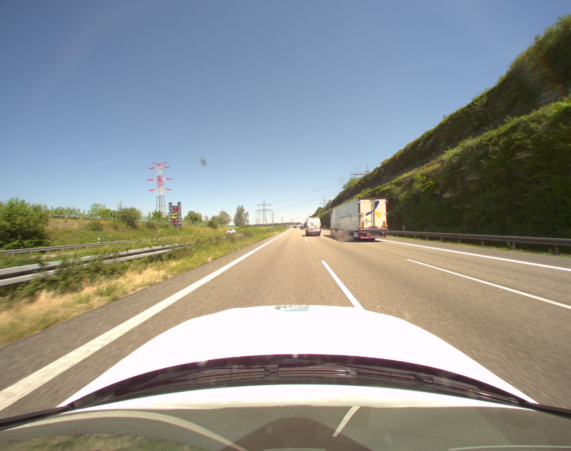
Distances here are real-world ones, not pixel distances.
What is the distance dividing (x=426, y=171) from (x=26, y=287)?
32.2 m

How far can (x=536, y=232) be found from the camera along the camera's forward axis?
12.6 meters

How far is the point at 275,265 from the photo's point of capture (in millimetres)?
8319

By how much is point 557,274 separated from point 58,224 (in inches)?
1797

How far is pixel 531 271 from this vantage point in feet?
21.5

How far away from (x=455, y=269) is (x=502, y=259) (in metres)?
3.76

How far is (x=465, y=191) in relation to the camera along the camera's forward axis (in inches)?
767

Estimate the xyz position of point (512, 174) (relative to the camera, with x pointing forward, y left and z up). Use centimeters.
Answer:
(1543, -1612, 358)

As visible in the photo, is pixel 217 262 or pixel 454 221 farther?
pixel 454 221

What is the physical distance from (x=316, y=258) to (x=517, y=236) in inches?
451

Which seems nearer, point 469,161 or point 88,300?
point 88,300

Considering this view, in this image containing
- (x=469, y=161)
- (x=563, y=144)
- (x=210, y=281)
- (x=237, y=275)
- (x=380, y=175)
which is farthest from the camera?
(x=380, y=175)

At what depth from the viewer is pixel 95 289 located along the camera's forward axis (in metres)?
5.42

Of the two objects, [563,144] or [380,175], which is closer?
[563,144]

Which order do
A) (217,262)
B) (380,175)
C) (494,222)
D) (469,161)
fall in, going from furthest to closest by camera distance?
(380,175), (469,161), (494,222), (217,262)

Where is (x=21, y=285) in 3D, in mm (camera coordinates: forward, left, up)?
(4295, 5398, -1221)

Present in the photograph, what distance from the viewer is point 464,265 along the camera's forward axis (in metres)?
7.75

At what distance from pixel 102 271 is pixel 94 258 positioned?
42 centimetres

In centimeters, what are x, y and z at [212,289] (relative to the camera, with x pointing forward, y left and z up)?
(533, 192, -159)

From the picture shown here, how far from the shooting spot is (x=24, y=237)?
2145 centimetres

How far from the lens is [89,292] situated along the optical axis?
5.24 meters

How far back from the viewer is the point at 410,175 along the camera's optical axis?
100ft

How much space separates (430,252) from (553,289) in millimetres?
6661
